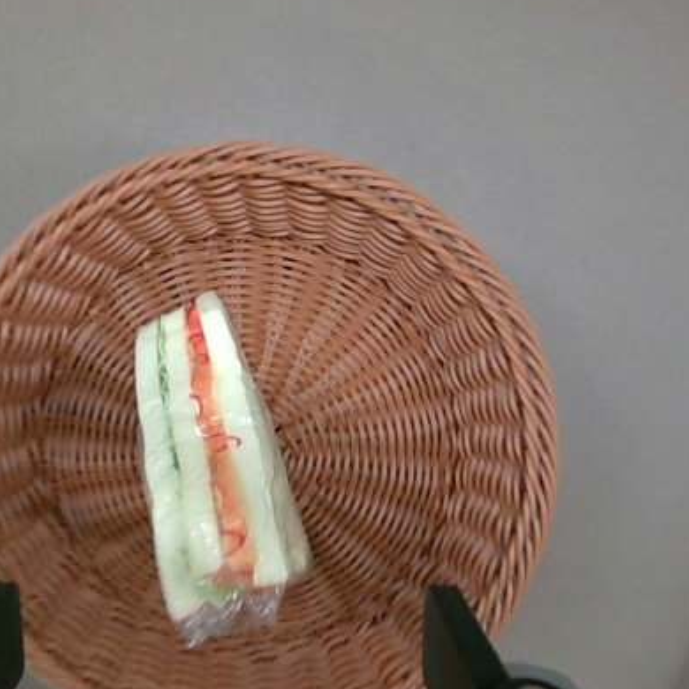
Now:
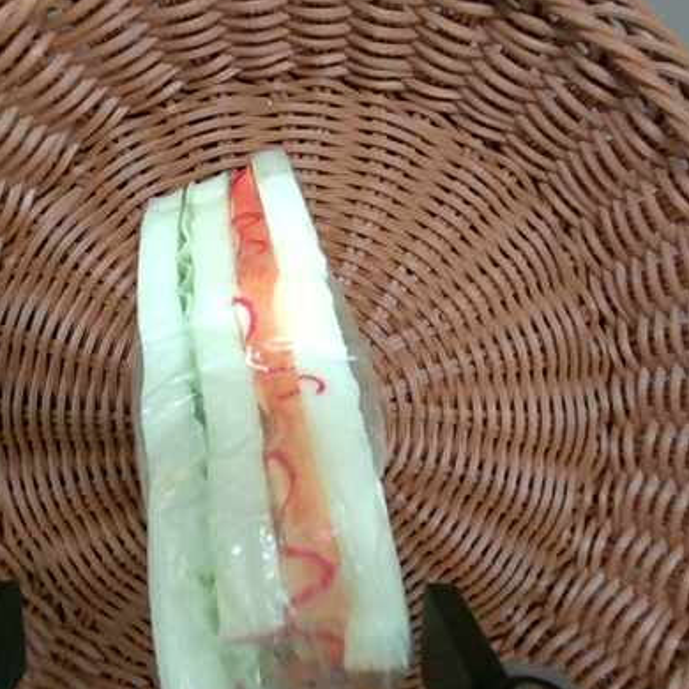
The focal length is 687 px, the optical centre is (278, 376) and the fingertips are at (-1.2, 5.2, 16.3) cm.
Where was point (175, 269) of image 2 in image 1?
[157, 376]
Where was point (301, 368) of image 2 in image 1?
[228, 432]
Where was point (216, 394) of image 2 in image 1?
[183, 453]
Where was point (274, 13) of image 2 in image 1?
[199, 209]
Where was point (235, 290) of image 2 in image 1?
[191, 390]
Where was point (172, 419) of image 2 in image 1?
[161, 469]
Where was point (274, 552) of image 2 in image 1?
[215, 533]
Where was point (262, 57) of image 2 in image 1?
[197, 230]
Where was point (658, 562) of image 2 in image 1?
[486, 515]
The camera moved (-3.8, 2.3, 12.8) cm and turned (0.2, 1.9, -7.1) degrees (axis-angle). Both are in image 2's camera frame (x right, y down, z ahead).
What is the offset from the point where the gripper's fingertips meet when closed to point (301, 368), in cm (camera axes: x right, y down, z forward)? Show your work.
Match in image 1: (228, 432)
Lens distortion: small
With the camera's turn undone = (228, 432) rotated by (-0.2, -1.9, 7.1) degrees = (198, 427)
Disparity in x = 198 − 301 = -103 px
Pixels from centre = 198 − 278 = -80 px
Depth = (focal length × move right − pixels from centre × move ahead) ÷ disparity = (687 × (-3.8) − (-80) × 12.8) ÷ (-103) = (-2610.6 − (-1024)) ÷ (-103) = -1586.6 ÷ (-103) = 15.4 cm
Right of the camera = (x − centre x) × depth ÷ focal length = (301 − 278) × 15.4 ÷ 687 = 0.5 cm
Down from the camera = (y − centre y) × depth ÷ focal length = (368 − 376) × 15.4 ÷ 687 = -0.2 cm
From the fingertips = (right, down, depth) − fingertips = (0.5, -0.2, 15.4) − (-1.2, 5.2, 16.3) = (1.7, -5.4, -0.9) cm
Between the fingers? no
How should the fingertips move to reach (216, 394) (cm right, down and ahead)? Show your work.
Match in image 1: (183, 453)
Lens distortion: small
With the camera's turn undone = (183, 453) rotated by (-0.2, -1.9, 7.1) degrees = (151, 442)
Disparity in x = 151 − 216 = -65 px
Pixels from centre = 151 − 278 = -127 px
Depth = (focal length × move right − pixels from centre × move ahead) ÷ disparity = (687 × (-3.8) − (-127) × 12.8) ÷ (-65) = (-2610.6 − (-1625.6)) ÷ (-65) = -985 ÷ (-65) = 15.2 cm
Right of the camera = (x − centre x) × depth ÷ focal length = (216 − 278) × 15.2 ÷ 687 = -1.4 cm
Down from the camera = (y − centre y) × depth ÷ focal length = (394 − 376) × 15.2 ÷ 687 = 0.4 cm
From the fingertips = (right, down, depth) − fingertips = (-1.4, 0.4, 15.2) − (-1.2, 5.2, 16.3) = (-0.2, -4.8, -1.1) cm
Between the fingers? no
